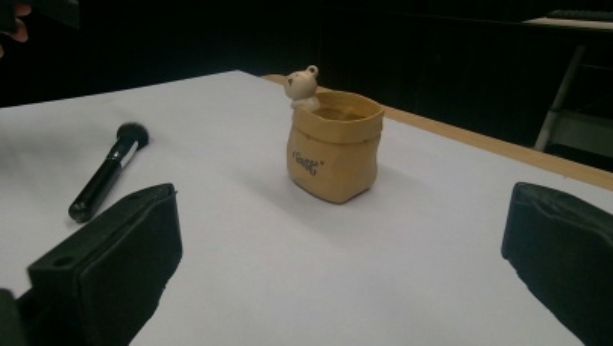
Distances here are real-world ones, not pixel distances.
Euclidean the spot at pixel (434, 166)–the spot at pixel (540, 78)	1.8 metres
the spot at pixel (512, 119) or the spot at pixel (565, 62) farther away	the spot at pixel (512, 119)
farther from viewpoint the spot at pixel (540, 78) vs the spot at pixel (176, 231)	the spot at pixel (540, 78)
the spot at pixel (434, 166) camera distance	0.4 metres
